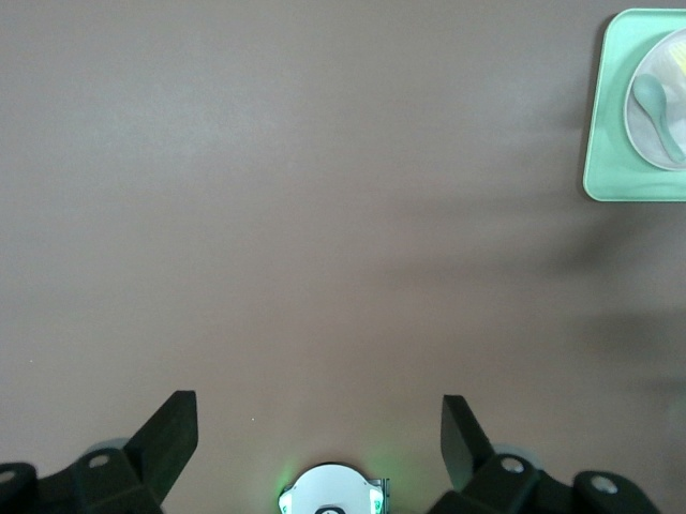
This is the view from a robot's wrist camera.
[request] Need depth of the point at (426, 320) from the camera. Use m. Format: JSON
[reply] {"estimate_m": 0.683}
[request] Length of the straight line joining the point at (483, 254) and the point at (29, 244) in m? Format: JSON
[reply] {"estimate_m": 0.703}
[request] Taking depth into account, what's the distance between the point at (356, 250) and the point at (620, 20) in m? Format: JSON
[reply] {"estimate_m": 0.495}
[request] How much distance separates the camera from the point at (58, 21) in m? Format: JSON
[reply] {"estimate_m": 0.557}
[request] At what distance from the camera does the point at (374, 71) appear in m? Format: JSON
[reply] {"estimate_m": 0.588}
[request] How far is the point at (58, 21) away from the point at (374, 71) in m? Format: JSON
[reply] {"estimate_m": 0.433}
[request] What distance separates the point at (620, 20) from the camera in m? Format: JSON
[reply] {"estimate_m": 0.581}
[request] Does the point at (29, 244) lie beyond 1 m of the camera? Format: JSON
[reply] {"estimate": false}
